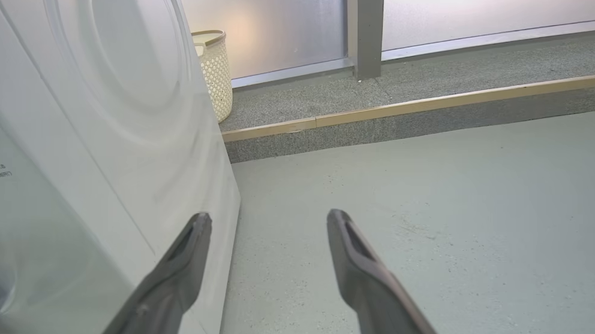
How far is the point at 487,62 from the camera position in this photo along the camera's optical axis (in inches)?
42.78

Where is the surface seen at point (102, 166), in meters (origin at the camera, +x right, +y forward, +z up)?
(-0.184, 0.261, 0.001)

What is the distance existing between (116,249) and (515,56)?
1.338m

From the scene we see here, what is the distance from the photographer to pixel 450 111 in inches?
37.42

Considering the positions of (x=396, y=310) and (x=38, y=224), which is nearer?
(x=396, y=310)

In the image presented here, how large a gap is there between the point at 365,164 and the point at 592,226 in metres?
0.505

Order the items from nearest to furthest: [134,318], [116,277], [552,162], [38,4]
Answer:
[134,318], [38,4], [116,277], [552,162]

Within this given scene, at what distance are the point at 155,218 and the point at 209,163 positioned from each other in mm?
243

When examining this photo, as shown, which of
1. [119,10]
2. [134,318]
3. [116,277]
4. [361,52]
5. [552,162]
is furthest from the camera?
[361,52]

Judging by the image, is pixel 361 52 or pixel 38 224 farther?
pixel 361 52

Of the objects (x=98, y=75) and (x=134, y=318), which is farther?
(x=98, y=75)

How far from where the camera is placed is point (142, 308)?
65mm

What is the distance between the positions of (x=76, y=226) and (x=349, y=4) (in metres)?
1.091

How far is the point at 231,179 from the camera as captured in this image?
28.72 inches

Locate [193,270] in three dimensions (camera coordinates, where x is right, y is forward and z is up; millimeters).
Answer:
(-30, 82, -30)

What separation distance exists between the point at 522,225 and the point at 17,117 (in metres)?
0.835

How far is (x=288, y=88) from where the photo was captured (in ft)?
3.767

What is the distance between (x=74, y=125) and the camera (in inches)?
9.12

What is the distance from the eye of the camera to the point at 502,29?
1171 mm

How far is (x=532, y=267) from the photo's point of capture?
1.888 feet

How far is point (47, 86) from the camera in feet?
0.685

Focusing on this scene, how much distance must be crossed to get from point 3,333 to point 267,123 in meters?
0.766

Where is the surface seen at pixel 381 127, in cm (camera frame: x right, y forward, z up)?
(25.9, 96.8, 12.4)
